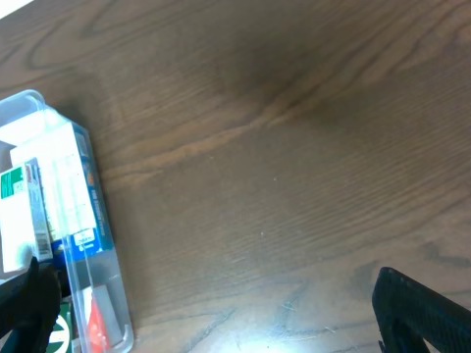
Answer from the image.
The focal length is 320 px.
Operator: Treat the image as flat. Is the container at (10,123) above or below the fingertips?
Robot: Above
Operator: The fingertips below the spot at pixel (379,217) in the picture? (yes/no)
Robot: Yes
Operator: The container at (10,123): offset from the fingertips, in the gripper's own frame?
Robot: 0.249 metres left / 0.029 metres down / 0.297 metres forward
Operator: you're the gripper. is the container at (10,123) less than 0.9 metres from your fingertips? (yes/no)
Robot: Yes
